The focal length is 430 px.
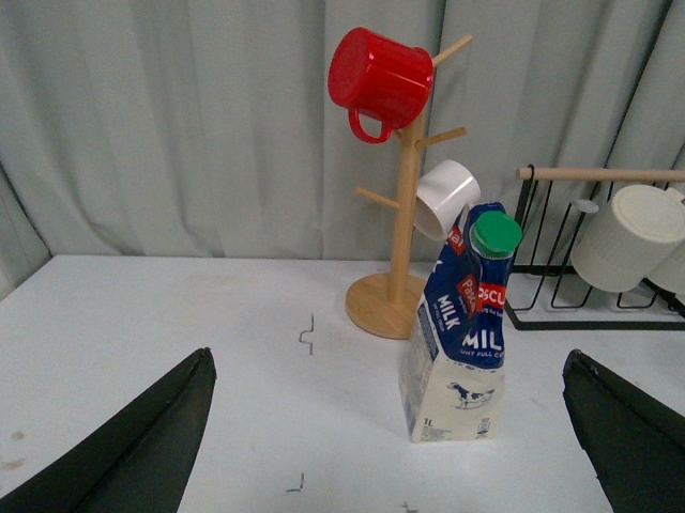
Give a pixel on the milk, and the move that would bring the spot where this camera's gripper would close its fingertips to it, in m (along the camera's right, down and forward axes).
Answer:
[460, 342], offset (0.077, 0.036, 0.208)

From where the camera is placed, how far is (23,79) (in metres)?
0.475

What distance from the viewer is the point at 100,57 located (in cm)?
45.6

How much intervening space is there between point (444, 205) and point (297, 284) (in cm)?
23.1

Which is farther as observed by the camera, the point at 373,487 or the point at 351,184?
the point at 351,184

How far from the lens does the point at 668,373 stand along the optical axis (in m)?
0.450

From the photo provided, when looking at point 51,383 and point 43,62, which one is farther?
point 43,62

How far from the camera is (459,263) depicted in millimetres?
337

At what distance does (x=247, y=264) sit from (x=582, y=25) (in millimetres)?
501

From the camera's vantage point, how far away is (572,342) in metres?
0.492

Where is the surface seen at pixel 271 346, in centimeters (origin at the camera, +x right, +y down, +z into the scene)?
(-7.9, 9.4, 47.8)

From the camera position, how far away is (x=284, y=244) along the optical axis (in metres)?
0.613

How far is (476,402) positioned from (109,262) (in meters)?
0.550

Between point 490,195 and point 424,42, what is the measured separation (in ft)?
0.683

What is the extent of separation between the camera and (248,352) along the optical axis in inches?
18.47

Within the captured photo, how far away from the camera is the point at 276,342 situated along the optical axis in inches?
19.03

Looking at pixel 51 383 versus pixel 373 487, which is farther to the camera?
pixel 51 383

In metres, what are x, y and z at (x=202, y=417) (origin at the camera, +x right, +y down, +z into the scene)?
(-0.031, 0.034, 0.093)
